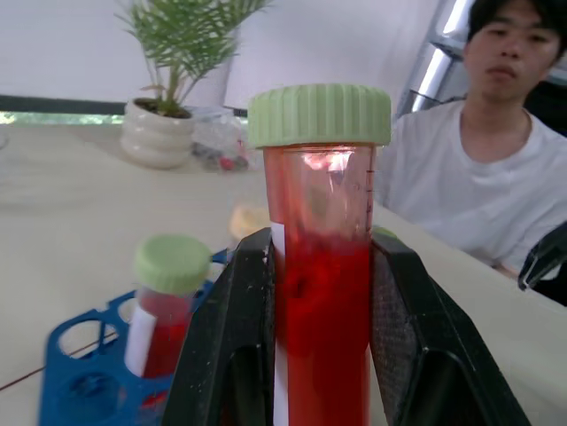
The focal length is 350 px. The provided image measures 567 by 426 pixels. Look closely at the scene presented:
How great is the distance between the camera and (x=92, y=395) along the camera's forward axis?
0.179m

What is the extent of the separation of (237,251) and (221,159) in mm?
537

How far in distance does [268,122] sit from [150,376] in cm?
17.6

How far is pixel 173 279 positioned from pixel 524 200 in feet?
2.568

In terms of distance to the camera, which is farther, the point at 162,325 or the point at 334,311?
the point at 162,325

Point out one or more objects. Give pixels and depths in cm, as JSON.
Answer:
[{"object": "person", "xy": [496, 187], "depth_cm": 73.9}, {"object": "tube", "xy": [322, 293], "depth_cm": 8.0}]

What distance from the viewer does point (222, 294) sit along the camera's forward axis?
69mm

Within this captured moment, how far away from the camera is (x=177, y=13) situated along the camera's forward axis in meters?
0.409

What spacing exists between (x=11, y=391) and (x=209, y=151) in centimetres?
46.2

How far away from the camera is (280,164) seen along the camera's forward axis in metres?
0.079

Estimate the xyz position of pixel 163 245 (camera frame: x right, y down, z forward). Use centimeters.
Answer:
(-6.0, 1.5, 17.3)

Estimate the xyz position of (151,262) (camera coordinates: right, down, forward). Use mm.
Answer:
(-61, 22, 161)

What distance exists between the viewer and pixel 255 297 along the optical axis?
0.066 metres

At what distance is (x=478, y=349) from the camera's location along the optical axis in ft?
0.201

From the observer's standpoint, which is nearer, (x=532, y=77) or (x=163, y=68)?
(x=163, y=68)

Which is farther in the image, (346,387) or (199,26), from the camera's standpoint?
(199,26)

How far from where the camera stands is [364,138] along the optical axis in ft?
0.242

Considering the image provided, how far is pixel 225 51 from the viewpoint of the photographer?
1.558 ft
